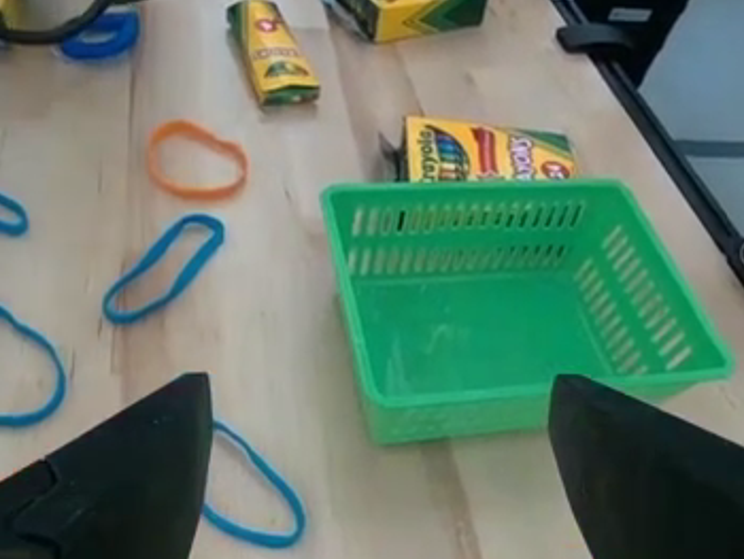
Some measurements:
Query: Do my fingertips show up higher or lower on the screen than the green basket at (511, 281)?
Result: Lower.
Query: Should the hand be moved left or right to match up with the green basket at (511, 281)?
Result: Right.
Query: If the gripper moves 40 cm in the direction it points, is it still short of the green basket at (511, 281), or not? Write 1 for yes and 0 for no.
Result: 0
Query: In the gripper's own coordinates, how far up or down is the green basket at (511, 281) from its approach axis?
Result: 6.3 cm down.
